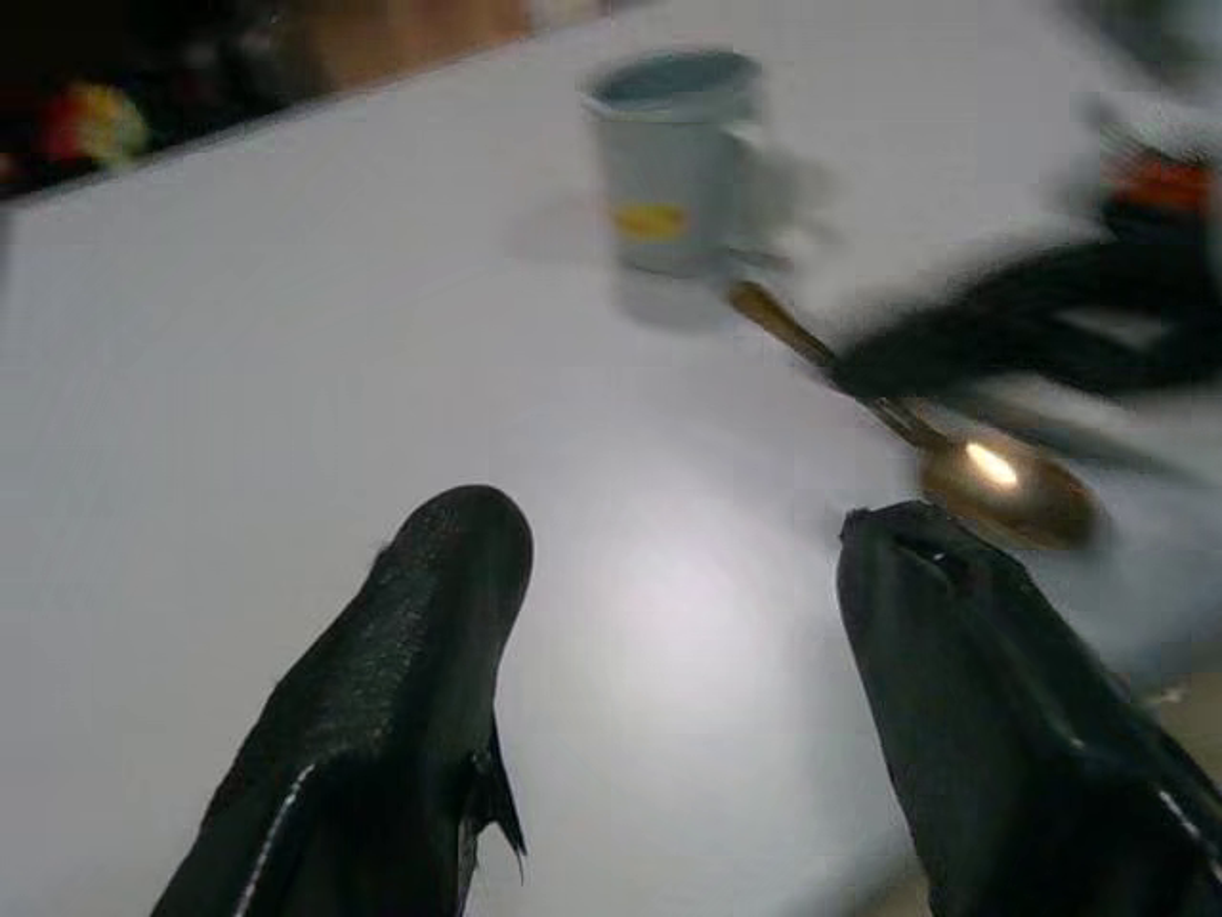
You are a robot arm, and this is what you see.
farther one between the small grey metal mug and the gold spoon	the small grey metal mug
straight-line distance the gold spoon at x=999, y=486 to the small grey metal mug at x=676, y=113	188 mm
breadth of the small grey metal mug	69 mm
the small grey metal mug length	106 mm
